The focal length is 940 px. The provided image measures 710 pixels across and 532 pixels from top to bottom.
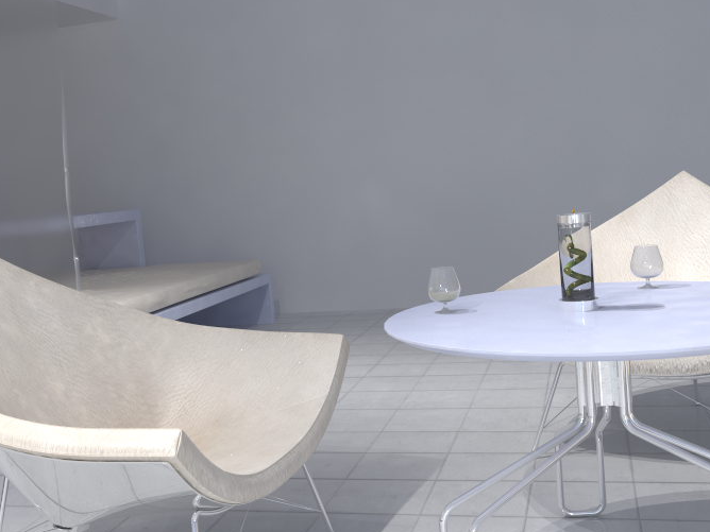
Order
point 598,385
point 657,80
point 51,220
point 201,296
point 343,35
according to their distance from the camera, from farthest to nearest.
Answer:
point 343,35, point 657,80, point 201,296, point 51,220, point 598,385

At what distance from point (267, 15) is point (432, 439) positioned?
369cm

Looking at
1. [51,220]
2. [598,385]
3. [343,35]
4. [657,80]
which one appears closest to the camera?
[598,385]

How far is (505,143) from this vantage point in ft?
18.4

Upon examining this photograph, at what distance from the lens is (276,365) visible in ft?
7.12

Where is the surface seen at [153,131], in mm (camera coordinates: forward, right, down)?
(6135, -1327, -890)

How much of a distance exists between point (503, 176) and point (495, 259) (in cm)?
50

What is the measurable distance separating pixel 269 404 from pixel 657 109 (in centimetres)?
400

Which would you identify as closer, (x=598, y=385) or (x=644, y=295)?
(x=598, y=385)

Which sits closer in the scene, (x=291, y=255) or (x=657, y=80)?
(x=657, y=80)

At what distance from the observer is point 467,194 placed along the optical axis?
571 centimetres

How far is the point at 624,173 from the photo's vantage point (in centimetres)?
549

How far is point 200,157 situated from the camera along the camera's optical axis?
6.08m

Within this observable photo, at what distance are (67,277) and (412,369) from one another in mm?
1476

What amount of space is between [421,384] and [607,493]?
139 cm

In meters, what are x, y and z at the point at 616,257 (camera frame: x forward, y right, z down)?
(2.99, 0.81, -0.03)

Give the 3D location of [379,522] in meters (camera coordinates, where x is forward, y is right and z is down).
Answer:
(2.27, 0.06, 0.61)

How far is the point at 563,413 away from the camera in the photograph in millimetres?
3135

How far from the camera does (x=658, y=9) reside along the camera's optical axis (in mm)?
5353

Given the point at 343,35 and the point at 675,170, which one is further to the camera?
the point at 343,35

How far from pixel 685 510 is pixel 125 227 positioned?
4212 millimetres

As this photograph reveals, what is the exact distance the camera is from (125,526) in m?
2.35

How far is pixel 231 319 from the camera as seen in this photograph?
570cm
